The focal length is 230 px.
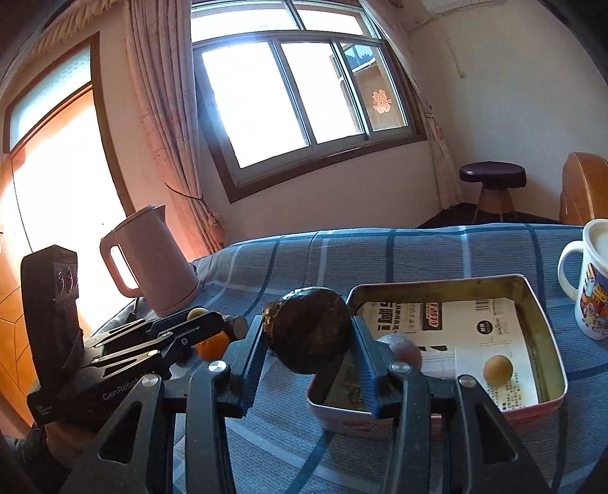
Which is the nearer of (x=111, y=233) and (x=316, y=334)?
(x=316, y=334)

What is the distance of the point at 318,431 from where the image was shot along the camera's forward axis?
162 millimetres

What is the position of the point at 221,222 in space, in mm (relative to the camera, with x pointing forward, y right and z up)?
(1070, -411, 191)

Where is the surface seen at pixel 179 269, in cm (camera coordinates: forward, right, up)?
(46.1, -28.0, -1.6)

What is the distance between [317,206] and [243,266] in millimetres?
1060

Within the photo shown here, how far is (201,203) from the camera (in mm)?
1020

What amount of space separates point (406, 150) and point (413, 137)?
0.181 metres

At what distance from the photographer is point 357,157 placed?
4.867 ft

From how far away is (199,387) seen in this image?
2.54 inches

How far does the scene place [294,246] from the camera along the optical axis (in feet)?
1.324

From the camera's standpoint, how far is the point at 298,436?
0.162 m

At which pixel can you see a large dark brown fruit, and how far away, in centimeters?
(308, 329), 10.0 centimeters

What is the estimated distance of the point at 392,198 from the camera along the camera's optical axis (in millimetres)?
1723

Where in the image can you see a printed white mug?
(593,281)

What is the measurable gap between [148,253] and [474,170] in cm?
199.6

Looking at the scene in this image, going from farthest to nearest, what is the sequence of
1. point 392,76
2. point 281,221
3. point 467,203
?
point 467,203
point 392,76
point 281,221

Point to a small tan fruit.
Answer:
(498, 369)

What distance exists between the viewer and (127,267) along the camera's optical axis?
17.24 inches

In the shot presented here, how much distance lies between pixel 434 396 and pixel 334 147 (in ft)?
5.334

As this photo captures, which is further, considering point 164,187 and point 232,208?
point 232,208
